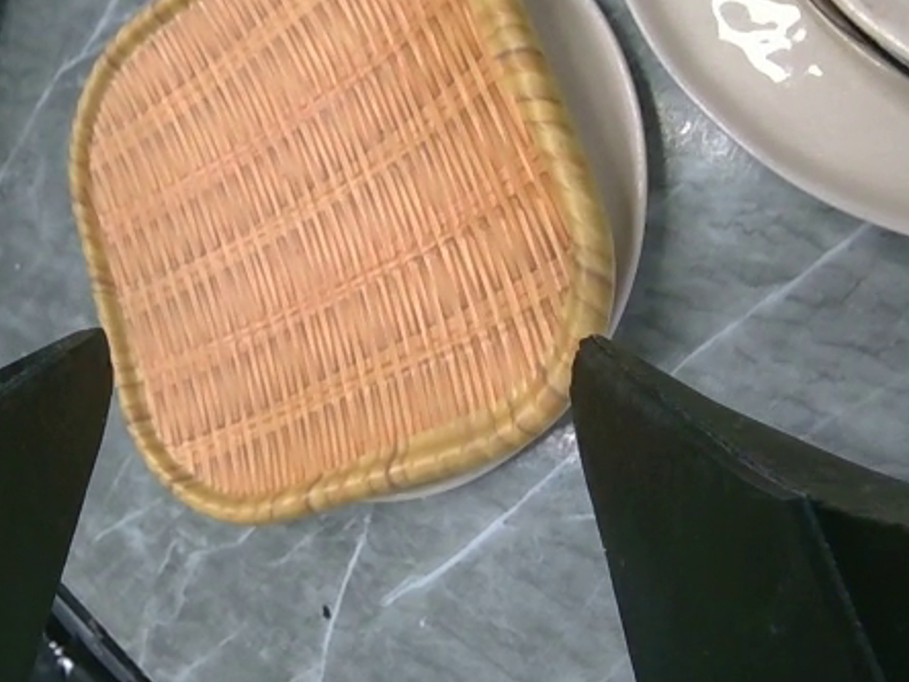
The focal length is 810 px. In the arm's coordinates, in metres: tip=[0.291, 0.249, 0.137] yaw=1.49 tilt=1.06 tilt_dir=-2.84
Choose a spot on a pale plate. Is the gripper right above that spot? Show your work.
Pale plate: pixel (582, 50)
Going straight down, the gripper lands at: (532, 337)
Offset right in the picture ~ 0.011 m
Offset up in the picture ~ 0.085 m
Picture right, in the arm's axes = (cos(yaw), sin(yaw)) = (cos(1.49), sin(1.49)) = (0.081, 0.997)
Picture up, in the arm's axes = (-sin(yaw), cos(yaw)) = (-0.997, 0.081)
Move = offset right * picture right + offset up * picture up = 0.011 * (0.081, 0.997) + 0.085 * (-0.997, 0.081) = (-0.084, 0.018) m
Goal = tip + move = (0.291, 0.249) + (-0.084, 0.018) = (0.207, 0.267) m
Distance to move = sqrt((-0.084)**2 + 0.018**2) = 0.086 m
Lined up (within 0.02 m)? 0.086 >= 0.02, so no
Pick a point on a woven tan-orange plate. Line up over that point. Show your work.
Woven tan-orange plate: pixel (340, 216)
Going straight down, the gripper lands at: (532, 337)
Offset right in the picture ~ -0.070 m
Offset up in the picture ~ 0.039 m
Picture right, in the arm's axes = (cos(yaw), sin(yaw)) = (cos(1.49), sin(1.49)) = (0.081, 0.997)
Picture up, in the arm's axes = (-sin(yaw), cos(yaw)) = (-0.997, 0.081)
Move = offset right * picture right + offset up * picture up = -0.070 * (0.081, 0.997) + 0.039 * (-0.997, 0.081) = (-0.045, -0.067) m
Goal = tip + move = (0.291, 0.249) + (-0.045, -0.067) = (0.246, 0.182) m
Distance to move = sqrt((-0.045)**2 + (-0.067)**2) = 0.081 m
Lined up already (within 0.02 m)? 0.081 >= 0.02, so no
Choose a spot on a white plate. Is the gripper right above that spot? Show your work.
White plate: pixel (846, 128)
Going straight down, the gripper lands at: (532, 337)
Offset right in the picture ~ 0.080 m
Offset up in the picture ~ 0.048 m
Picture right, in the arm's axes = (cos(yaw), sin(yaw)) = (cos(1.49), sin(1.49)) = (0.081, 0.997)
Picture up, in the arm's axes = (-sin(yaw), cos(yaw)) = (-0.997, 0.081)
Move = offset right * picture right + offset up * picture up = 0.080 * (0.081, 0.997) + 0.048 * (-0.997, 0.081) = (-0.041, 0.084) m
Goal = tip + move = (0.291, 0.249) + (-0.041, 0.084) = (0.250, 0.333) m
Distance to move = sqrt((-0.041)**2 + 0.084**2) = 0.093 m
Lined up (within 0.02 m)? 0.093 >= 0.02, so no
